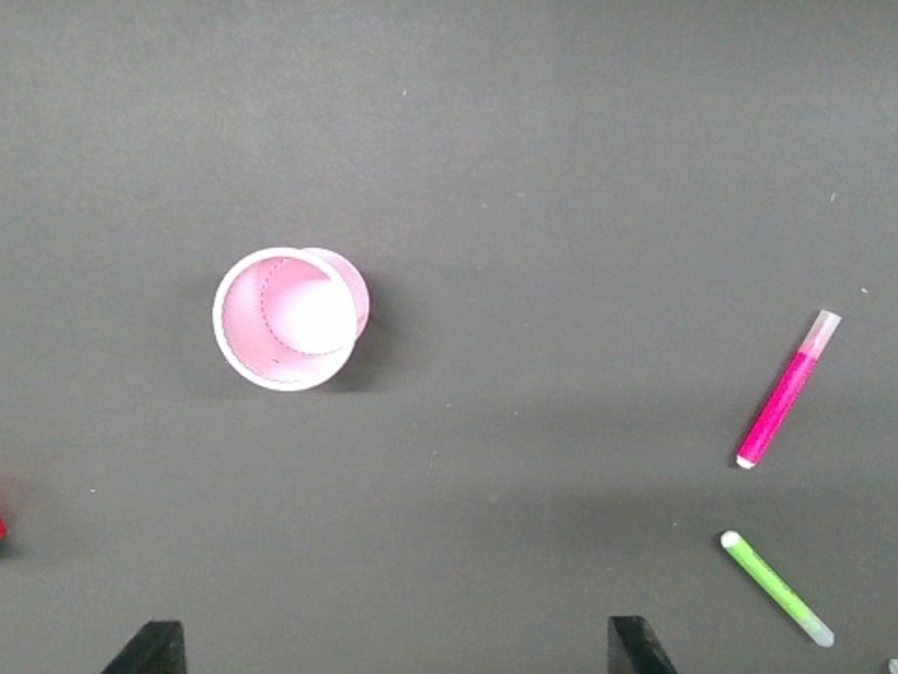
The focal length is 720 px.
How far ahead, along the approach direction, is the pink cup @ (289,319) from the gripper fingers (centimeters)?

39.0 cm

Before grasping the pink cup @ (289,319), should you move the gripper right?

No

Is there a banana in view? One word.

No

How far above or below the gripper's pointing line is the pink cup @ (289,319) in the wrist camera image (centimeters)?

8.4 cm up

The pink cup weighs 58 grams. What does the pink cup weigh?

58 grams

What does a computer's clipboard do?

It temporarily holds copied or cut data so it can be pasted elsewhere.

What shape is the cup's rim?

Round, like a circle

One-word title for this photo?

Stationery

